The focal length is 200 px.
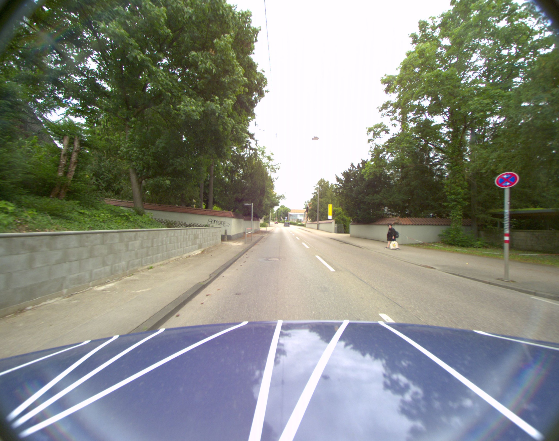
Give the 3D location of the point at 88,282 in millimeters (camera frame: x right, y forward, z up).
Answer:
(-4005, 4087, -1254)

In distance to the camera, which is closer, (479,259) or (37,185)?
(37,185)

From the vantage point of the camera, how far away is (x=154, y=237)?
6201mm

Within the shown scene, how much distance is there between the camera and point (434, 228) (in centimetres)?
1450

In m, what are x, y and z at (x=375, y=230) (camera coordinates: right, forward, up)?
(8.39, 17.43, -0.71)

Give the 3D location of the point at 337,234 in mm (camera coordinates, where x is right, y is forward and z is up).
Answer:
(8121, 28169, -1645)

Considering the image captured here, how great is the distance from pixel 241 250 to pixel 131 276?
602 centimetres

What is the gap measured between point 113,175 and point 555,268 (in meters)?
18.9

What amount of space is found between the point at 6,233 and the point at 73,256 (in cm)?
185

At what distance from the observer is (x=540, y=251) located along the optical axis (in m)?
11.1

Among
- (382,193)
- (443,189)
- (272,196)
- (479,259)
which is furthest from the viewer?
(272,196)

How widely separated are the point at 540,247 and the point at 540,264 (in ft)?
17.8

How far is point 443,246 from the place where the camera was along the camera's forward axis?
13.1m

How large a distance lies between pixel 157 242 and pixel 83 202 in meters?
3.68

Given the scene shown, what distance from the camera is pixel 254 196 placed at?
55.0ft

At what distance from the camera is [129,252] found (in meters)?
5.18

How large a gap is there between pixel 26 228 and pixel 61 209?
1006 mm

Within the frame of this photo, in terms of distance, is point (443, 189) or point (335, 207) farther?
point (335, 207)

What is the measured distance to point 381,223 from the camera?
54.0ft

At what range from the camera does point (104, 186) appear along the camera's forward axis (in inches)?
361

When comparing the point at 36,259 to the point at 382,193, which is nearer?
the point at 36,259

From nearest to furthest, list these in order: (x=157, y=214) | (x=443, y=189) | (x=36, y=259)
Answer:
1. (x=36, y=259)
2. (x=157, y=214)
3. (x=443, y=189)

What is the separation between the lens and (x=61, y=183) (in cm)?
590
